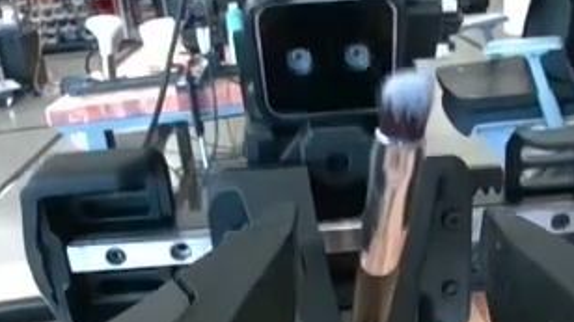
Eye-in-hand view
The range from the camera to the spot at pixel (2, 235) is 297 centimeters.
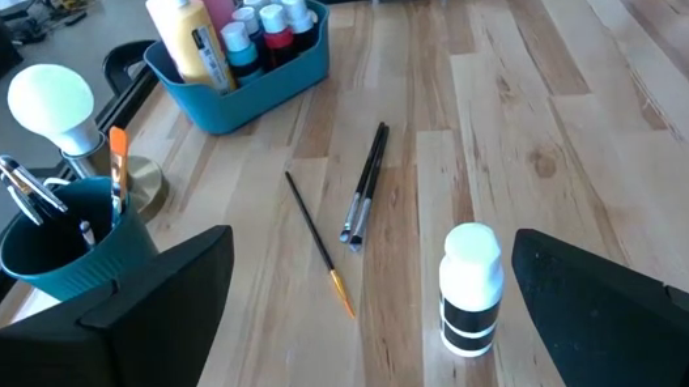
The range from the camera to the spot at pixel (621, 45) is 48 centimeters.
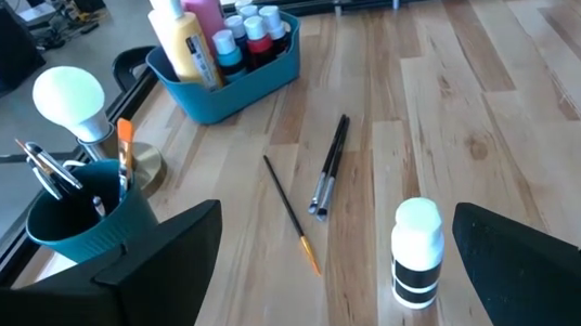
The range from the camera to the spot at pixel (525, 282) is 7 centimeters.
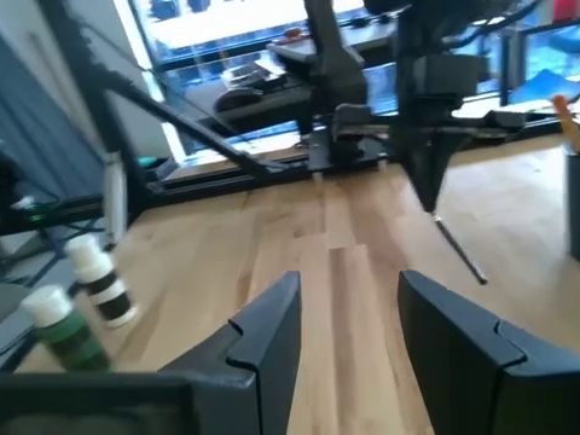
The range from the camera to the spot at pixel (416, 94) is 35 centimeters.
